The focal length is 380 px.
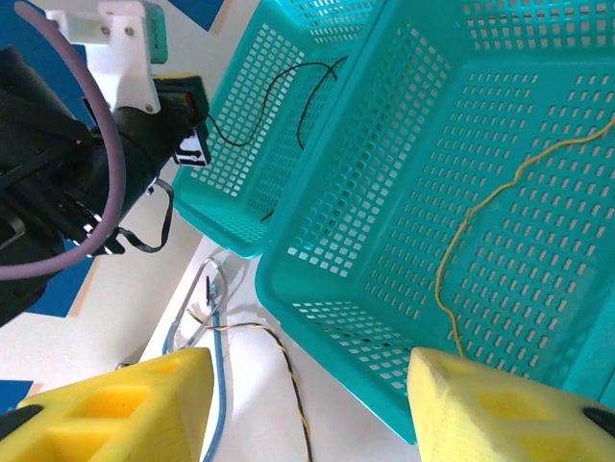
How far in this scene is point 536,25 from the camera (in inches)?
12.61

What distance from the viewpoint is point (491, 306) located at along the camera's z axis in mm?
305

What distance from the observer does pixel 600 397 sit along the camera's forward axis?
16.9 cm

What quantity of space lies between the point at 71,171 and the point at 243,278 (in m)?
0.323

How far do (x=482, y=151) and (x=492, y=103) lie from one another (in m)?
0.052

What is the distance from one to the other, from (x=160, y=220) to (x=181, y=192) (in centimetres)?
14.0

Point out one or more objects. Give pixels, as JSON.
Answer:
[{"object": "tan-yellow cable", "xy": [448, 256]}]

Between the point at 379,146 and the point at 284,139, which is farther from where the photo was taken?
the point at 284,139

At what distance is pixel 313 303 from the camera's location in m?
0.354

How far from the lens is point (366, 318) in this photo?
353mm

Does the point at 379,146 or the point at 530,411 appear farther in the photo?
the point at 379,146

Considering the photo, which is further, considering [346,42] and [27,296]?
[346,42]

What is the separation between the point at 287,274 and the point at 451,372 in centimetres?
28.9

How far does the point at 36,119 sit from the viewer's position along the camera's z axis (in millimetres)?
218

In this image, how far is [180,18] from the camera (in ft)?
1.857

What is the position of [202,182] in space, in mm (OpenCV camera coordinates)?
(-154, -73, 565)

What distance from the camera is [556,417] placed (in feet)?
0.201

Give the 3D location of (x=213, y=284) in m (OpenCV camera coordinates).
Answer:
(-0.141, 0.082, 0.581)
